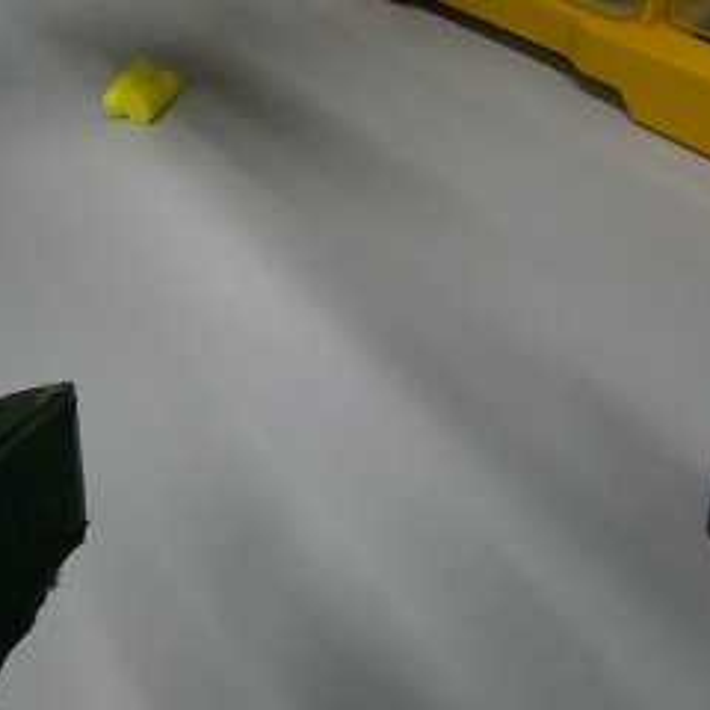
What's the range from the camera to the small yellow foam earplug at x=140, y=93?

~24.2 cm

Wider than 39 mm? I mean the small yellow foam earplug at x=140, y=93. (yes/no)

No

